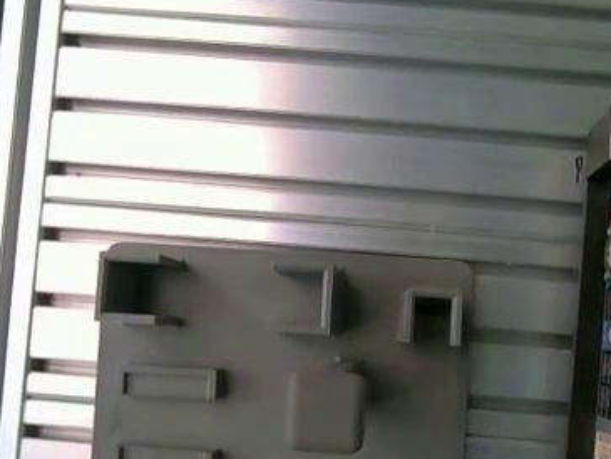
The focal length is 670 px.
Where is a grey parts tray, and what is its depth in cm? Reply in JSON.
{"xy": [265, 377], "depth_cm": 39.1}
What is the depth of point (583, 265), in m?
0.380
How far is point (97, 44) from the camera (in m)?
0.407
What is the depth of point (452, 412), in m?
0.390
